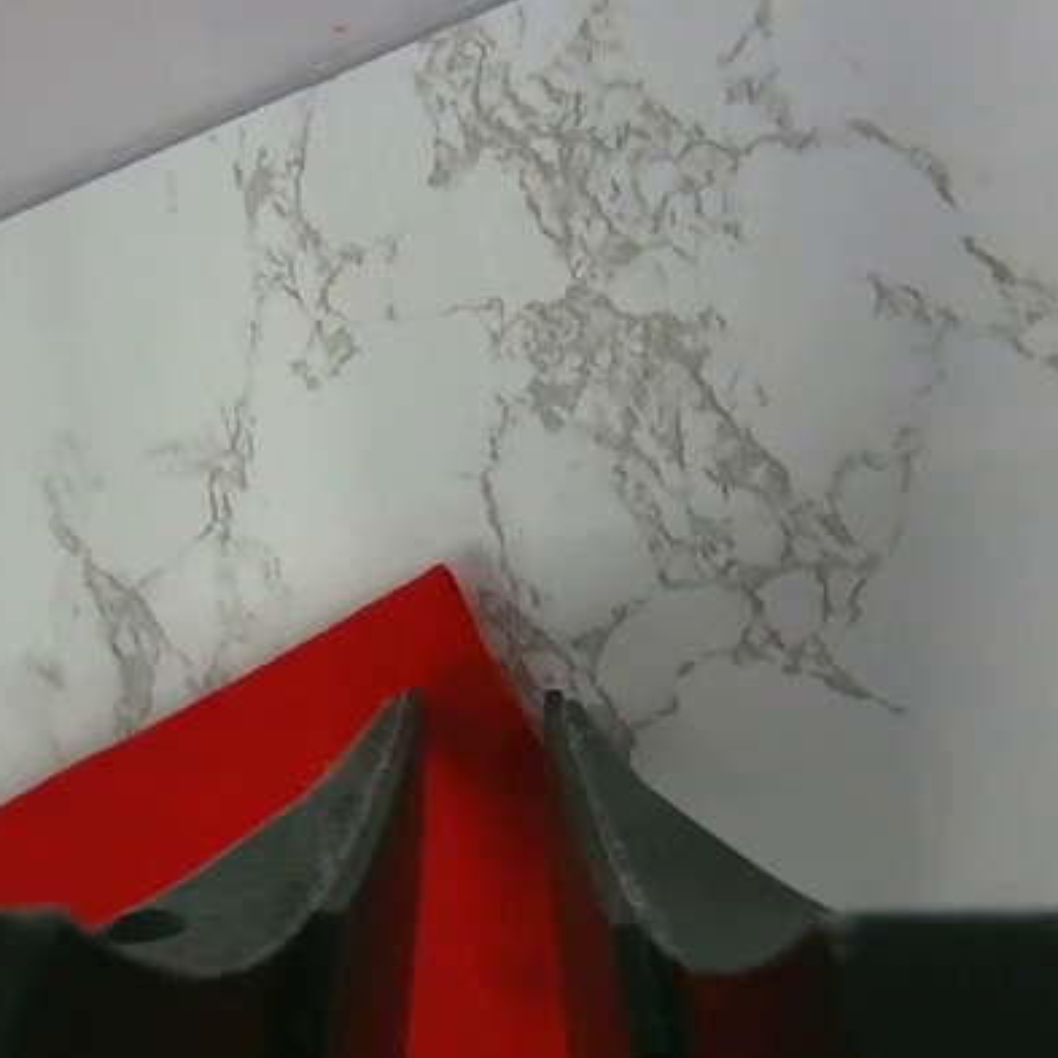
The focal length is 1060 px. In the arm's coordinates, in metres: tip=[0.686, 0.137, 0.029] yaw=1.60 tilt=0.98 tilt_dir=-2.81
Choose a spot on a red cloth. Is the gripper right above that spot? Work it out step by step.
Red cloth: at (144, 808)
Spot straight below the gripper: (503, 723)
Error right in the picture ≈ -0.067 m
Error up in the picture ≈ -0.016 m
Picture right, in the arm's axes = (cos(yaw), sin(yaw)) = (cos(1.60), sin(1.60)) = (-0.029, 1.000)
Picture up, in the arm's axes = (-sin(yaw), cos(yaw)) = (-1.000, -0.029)
Move = error right · picture right + error up · picture up = -0.067 · (-0.029, 1.000) + (-0.016) · (-1.000, -0.029) = (0.018, -0.067) m
Target = tip + move = (0.686, 0.137) + (0.018, -0.067) = (0.704, 0.070) m
Length of the move = √(0.018² + (-0.067)²) = 0.069 m
Lined up (within 0.02 m)? 0.069 ≥ 0.02, so no
